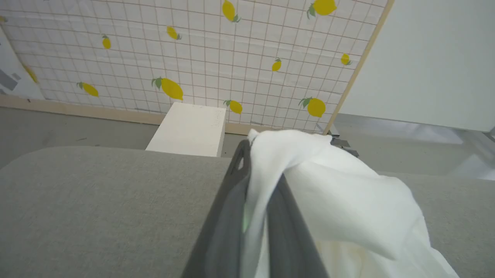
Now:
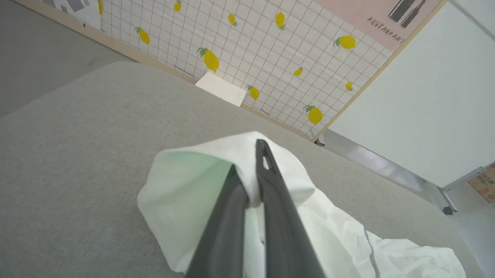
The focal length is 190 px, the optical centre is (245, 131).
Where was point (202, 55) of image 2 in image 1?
[158, 86]
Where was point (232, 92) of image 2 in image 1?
[209, 115]
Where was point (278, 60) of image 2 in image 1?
[247, 60]
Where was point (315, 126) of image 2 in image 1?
[321, 118]
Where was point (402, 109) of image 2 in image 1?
[419, 61]
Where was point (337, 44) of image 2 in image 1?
[312, 13]
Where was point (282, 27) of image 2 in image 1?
[235, 19]
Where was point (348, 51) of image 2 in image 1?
[330, 17]
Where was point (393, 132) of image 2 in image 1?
[415, 91]
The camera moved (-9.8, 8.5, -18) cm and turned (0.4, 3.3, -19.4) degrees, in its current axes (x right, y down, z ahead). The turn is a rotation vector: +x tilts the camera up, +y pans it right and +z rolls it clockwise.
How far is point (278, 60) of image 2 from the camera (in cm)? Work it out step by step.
In image 1: (247, 60)
Lens distortion: small
With the camera's turn undone = (247, 60) rotated by (-0.4, -3.3, 19.4) degrees = (259, 65)
Disparity in x = 259 - 278 = -19 px
Pixels from centre = 259 - 245 = 14 px
Depth = (focal length * move right - pixels from centre * move ahead) / disparity = (190 * (-9.8) - 14 * (-18)) / (-19) = (-1862 - (-252)) / (-19) = -1610 / (-19) = 84.7 cm
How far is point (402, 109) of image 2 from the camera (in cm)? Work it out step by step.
In image 1: (419, 61)
Lens distortion: too large to triangulate
Depth: about 105.0 cm
